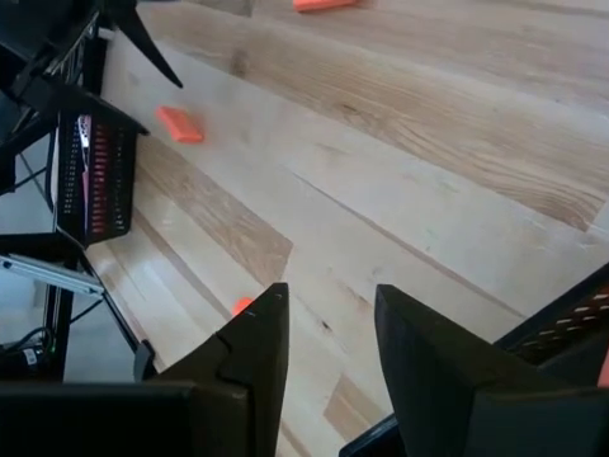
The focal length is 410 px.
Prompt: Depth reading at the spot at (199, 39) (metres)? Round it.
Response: 0.36

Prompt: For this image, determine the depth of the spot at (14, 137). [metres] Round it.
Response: 0.49

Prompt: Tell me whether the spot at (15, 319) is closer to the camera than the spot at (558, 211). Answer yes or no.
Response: no

